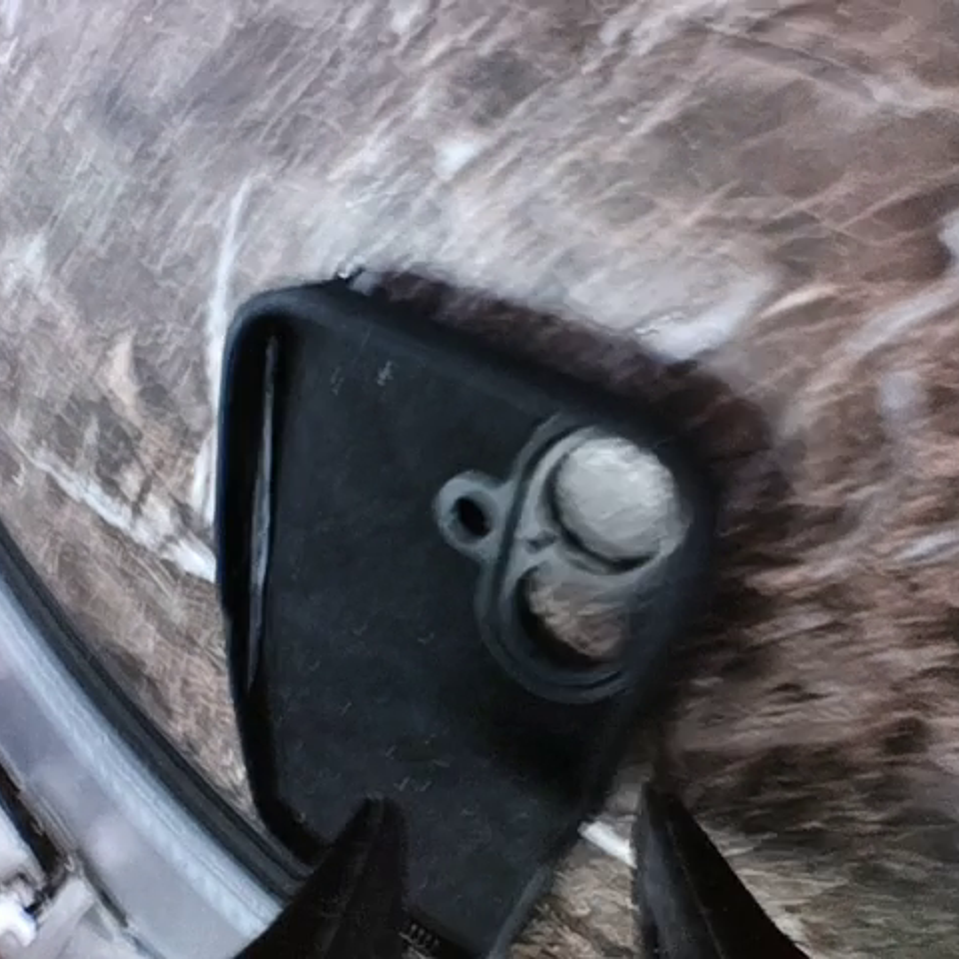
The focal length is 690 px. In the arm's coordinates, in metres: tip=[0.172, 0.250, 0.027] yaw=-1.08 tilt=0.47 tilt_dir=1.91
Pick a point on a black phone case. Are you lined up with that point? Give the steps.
Black phone case: pixel (392, 674)
Going straight down, the gripper lands at: (560, 771)
Error right in the image ≈ -0.033 m
Error up in the image ≈ 0.008 m
Image right, in the arm's axes = (cos(yaw), sin(yaw)) = (cos(-1.08), sin(-1.08)) = (0.471, -0.882)
Image up, in the arm's axes = (-sin(yaw), cos(yaw)) = (0.882, 0.471)
Move = error right · image right + error up · image up = -0.033 · (0.471, -0.882) + 0.008 · (0.882, 0.471) = (-0.008, 0.033) m
New position = tip + move = (0.172, 0.250) + (-0.008, 0.033) = (0.164, 0.283) m
Distance to move = √((-0.008)² + 0.033²) = 0.034 m
Lined up (within 0.02 m)? 0.034 ≥ 0.02, so no
